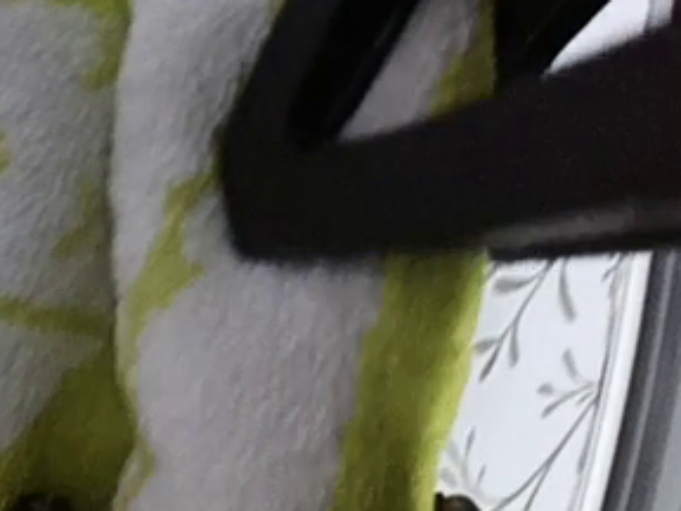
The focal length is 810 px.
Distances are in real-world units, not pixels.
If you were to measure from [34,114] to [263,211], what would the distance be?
0.101 ft

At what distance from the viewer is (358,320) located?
83mm

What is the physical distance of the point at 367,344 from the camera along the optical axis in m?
0.08

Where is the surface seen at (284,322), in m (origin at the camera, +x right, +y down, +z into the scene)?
(-0.006, 0.007, 0.084)

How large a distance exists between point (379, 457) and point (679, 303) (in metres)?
0.14

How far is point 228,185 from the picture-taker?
8.7 centimetres

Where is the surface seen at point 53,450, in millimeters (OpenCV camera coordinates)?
(-33, 24, 90)

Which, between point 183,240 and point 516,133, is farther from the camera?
point 183,240

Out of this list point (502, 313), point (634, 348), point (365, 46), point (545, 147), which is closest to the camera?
point (545, 147)

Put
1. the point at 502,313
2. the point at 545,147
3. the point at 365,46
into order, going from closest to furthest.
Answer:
the point at 545,147 < the point at 365,46 < the point at 502,313

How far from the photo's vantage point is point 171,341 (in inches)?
3.33

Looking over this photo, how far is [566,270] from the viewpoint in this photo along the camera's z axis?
0.16 m

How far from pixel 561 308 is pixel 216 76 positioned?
96mm

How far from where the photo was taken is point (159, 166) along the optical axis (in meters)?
0.09

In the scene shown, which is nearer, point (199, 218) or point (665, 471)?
point (199, 218)

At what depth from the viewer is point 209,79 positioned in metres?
0.09

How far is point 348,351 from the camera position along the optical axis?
84 millimetres

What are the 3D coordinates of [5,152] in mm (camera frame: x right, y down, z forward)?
(-39, -11, 87)

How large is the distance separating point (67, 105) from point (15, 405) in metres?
0.04

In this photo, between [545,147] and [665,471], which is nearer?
[545,147]

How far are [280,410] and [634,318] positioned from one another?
12.0 centimetres

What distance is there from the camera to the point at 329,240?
7.3 cm

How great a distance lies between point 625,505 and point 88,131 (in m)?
0.16
